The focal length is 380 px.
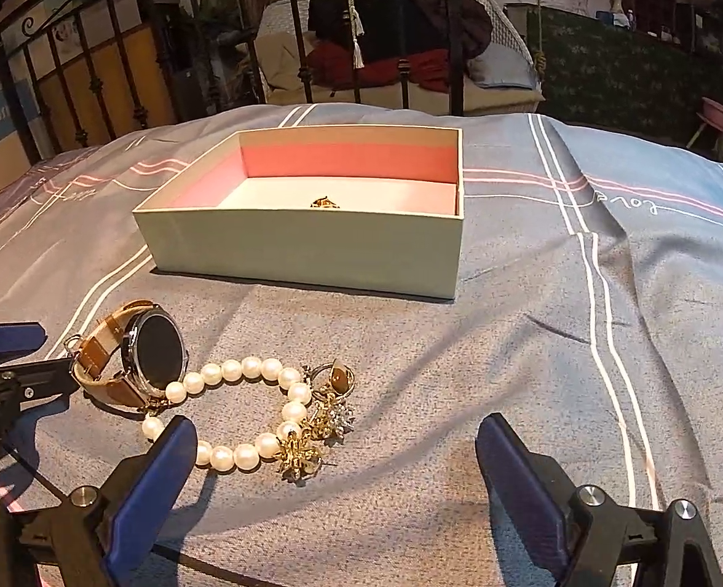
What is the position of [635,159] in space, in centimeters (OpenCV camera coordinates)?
(31.5, -15.5, 32.9)

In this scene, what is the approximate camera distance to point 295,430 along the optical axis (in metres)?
0.13

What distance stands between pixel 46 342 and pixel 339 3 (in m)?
1.61

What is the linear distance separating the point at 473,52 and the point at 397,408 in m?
1.57

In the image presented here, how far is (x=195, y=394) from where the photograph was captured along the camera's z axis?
6.02 inches

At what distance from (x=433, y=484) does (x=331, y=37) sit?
1.62 meters

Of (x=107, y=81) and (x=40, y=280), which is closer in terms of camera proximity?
(x=40, y=280)

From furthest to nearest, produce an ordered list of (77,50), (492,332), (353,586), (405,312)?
1. (77,50)
2. (405,312)
3. (492,332)
4. (353,586)

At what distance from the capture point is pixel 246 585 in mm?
83

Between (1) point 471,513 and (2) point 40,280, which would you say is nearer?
(1) point 471,513

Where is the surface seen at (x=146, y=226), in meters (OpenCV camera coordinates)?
(-0.136, -0.044, 0.211)

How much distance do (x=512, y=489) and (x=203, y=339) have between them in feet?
0.51

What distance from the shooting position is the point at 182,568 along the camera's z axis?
3.36 inches

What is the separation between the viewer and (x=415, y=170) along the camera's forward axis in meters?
0.30

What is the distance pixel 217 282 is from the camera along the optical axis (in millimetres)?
217

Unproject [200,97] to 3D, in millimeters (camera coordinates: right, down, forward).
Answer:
(-610, -777, 1242)

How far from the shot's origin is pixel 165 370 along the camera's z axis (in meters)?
0.15

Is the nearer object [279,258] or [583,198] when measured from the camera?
[279,258]

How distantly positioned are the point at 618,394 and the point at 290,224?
0.587 feet

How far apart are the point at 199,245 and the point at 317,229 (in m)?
0.08

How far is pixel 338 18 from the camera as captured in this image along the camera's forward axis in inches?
48.72

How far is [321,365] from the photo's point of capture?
0.536 feet

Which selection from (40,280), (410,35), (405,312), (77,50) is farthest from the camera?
(410,35)
